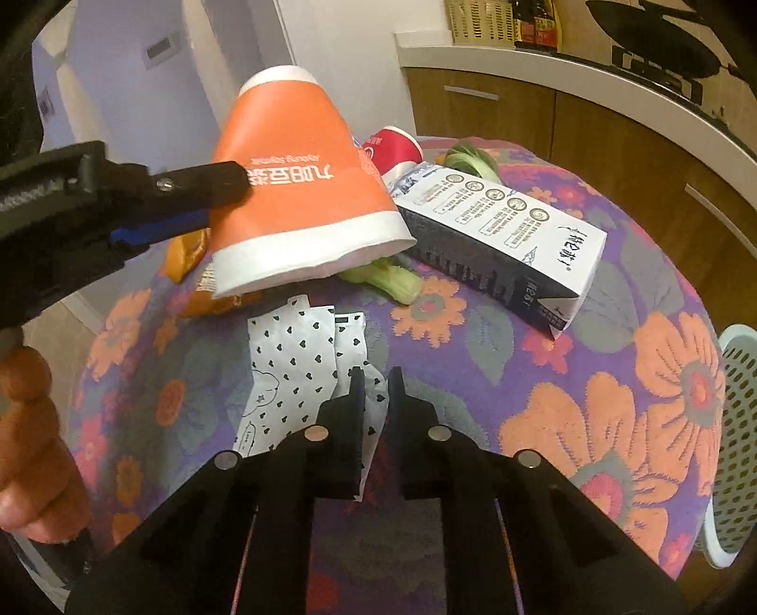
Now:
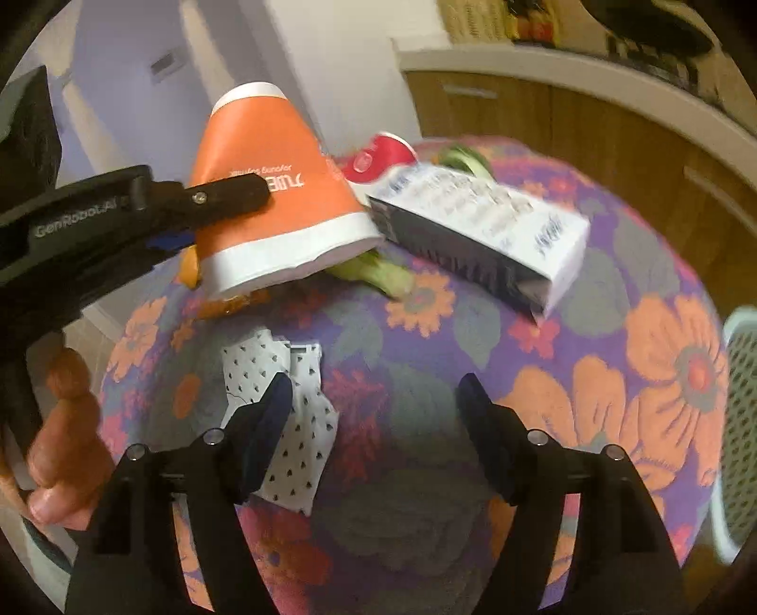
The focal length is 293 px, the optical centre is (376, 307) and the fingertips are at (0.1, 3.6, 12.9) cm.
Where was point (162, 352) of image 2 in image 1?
[144, 352]
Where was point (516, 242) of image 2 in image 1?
[539, 254]
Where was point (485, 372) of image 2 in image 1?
[499, 387]
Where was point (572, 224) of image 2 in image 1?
[592, 238]
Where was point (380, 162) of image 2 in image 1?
[385, 159]
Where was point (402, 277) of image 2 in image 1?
[414, 282]
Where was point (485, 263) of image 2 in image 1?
[502, 273]
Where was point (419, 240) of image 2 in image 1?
[429, 245]
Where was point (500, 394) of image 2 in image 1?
[514, 410]
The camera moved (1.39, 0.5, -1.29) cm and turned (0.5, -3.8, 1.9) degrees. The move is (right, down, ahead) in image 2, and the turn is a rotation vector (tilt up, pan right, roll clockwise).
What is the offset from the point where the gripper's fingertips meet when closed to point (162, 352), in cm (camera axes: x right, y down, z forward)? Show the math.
In image 1: (144, 352)
Lens distortion: too large to triangulate
Depth by eye ≈ 22.0 cm
Right of the camera ≈ -20.4 cm
Down from the camera ≈ 4.3 cm
From the fingertips = (right, down, depth) - fingertips = (-20.4, 4.3, 22.0) - (0.1, 3.6, 12.9) = (-20.5, 0.7, 9.1) cm
Between the fingers? no
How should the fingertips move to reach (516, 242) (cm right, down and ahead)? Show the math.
In image 1: (539, 254)
Lens distortion: too large to triangulate
Depth by eye ≈ 12.4 cm
Right of the camera ≈ 6.6 cm
Down from the camera ≈ -3.0 cm
From the fingertips = (right, down, depth) - fingertips = (6.6, -3.0, 12.4) - (0.1, 3.6, 12.9) = (6.5, -6.6, -0.5) cm
Between the fingers? no
